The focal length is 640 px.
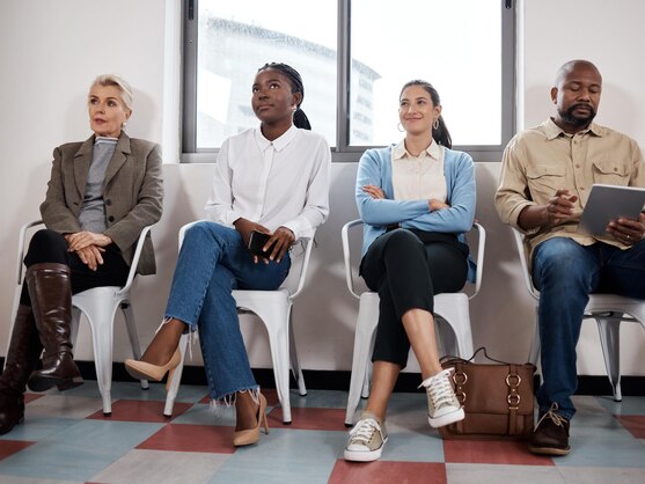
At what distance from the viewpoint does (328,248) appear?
2801mm

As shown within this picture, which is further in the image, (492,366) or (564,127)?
(564,127)

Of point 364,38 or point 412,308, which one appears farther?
point 364,38

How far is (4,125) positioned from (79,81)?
1.42 feet

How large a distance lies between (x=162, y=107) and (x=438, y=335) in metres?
1.61

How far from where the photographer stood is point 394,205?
2269 mm

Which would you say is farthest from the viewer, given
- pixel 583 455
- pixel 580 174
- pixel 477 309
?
pixel 477 309

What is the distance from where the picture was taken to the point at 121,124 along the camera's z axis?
8.96 feet

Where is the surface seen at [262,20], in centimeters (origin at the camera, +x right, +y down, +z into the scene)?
(-29, -106, 306)

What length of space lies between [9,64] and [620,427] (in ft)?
9.98

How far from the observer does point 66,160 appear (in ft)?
8.69

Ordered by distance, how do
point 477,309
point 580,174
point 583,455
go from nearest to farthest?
point 583,455 < point 580,174 < point 477,309

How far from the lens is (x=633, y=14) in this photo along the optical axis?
2639 millimetres

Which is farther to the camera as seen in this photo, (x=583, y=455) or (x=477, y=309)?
(x=477, y=309)

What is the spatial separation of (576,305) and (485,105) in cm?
131

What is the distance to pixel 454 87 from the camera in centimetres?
291

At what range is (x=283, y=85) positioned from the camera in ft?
8.14

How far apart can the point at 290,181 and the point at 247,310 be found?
0.54 m

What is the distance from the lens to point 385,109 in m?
2.97

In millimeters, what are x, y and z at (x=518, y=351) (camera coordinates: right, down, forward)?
(826, 462, 2670)

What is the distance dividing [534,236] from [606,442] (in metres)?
0.72

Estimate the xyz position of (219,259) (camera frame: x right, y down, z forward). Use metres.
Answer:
(-0.34, 0.06, 2.09)

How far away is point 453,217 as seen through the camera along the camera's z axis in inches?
88.0
